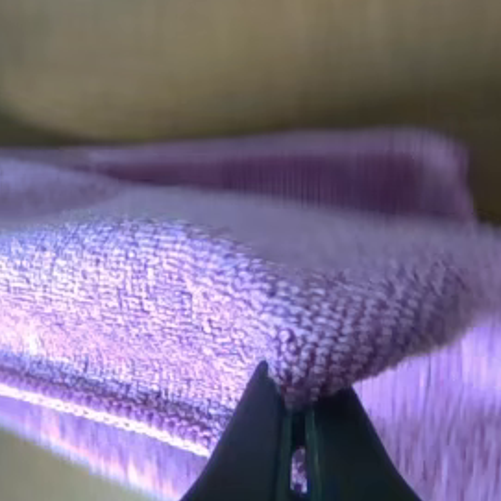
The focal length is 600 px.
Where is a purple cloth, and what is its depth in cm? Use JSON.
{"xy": [76, 281], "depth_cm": 16.3}
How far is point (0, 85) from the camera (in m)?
0.247
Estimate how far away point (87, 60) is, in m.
0.220
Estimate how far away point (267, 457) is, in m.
0.065
